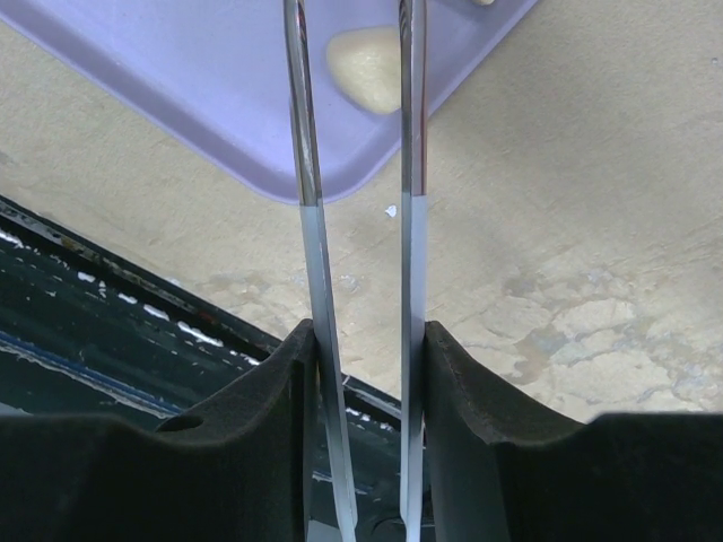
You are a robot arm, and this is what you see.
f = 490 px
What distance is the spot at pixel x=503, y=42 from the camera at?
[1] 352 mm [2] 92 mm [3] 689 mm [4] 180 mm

4

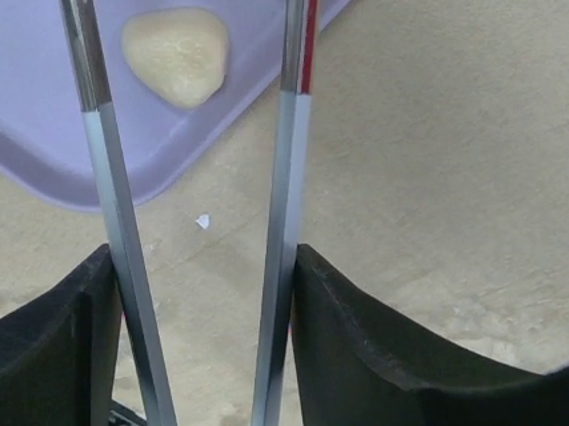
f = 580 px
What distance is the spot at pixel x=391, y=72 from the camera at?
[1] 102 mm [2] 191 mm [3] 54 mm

2

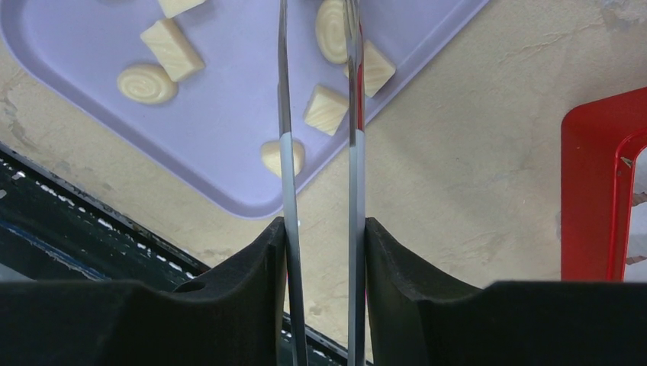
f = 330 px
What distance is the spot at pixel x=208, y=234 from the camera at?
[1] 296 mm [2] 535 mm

1

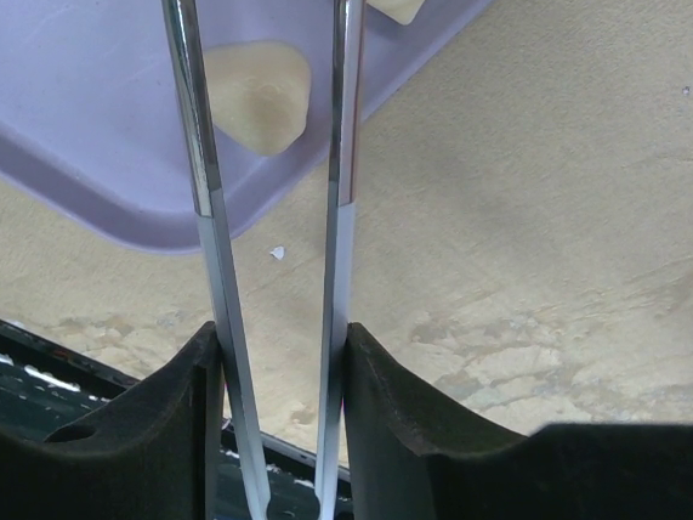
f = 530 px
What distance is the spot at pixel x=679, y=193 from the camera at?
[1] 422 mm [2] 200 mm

2

